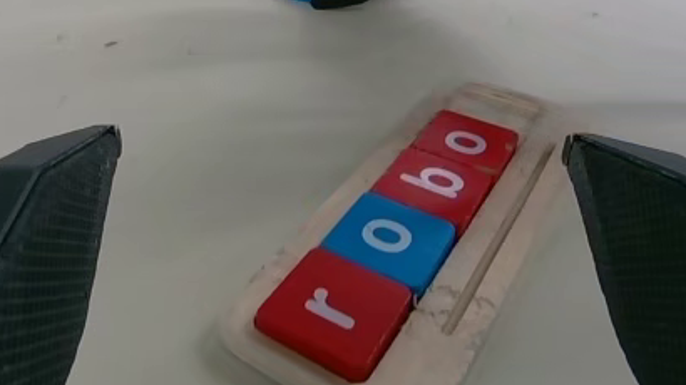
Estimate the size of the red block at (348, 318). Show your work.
Physical size: about 3.4 cm
Edge pixels: (281, 281), (390, 341)
Size in the image = sqrt((390 - 281)^2 + (341 - 281)^2) = 124 px
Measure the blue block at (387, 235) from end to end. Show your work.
Physical size: about 3.4 cm
Edge pixels: (346, 214), (443, 264)
Size in the image = sqrt((443 - 346)^2 + (264 - 214)^2) = 109 px
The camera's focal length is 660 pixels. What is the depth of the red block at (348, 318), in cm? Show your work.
Distance from the camera = focal length * physical size / size in the image = 660 * 3.4 / 124 = 18.1 cm
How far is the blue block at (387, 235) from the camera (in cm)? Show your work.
Distance from the camera = focal length * physical size / size in the image = 660 * 3.4 / 109 = 20.6 cm
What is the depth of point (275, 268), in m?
0.195
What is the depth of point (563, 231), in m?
0.239
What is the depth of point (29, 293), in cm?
6.9
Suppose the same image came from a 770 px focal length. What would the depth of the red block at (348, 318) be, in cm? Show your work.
Distance from the camera = focal length * physical size / size in the image = 770 * 3.4 / 124 = 21.1 cm
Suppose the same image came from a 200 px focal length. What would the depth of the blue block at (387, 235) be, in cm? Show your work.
Distance from the camera = focal length * physical size / size in the image = 200 * 3.4 / 109 = 6.2 cm
